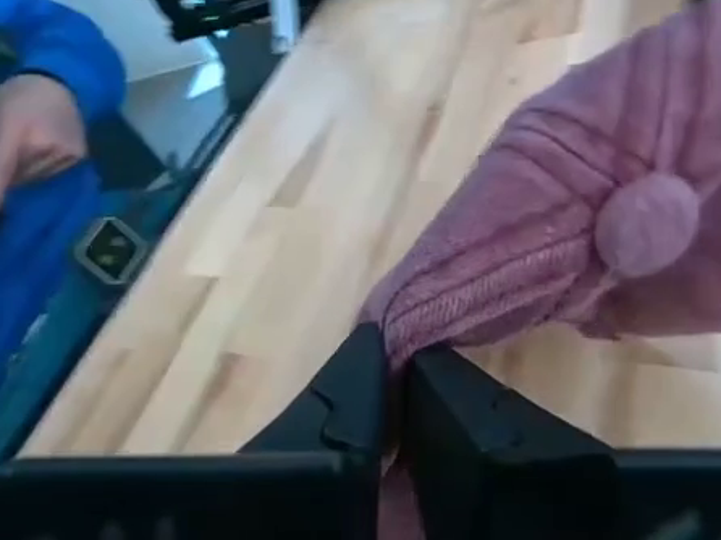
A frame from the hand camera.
what depth is the top button at
Give it in inches. 3.5
Quick check: width of the top button? Give it in inches. 0.7
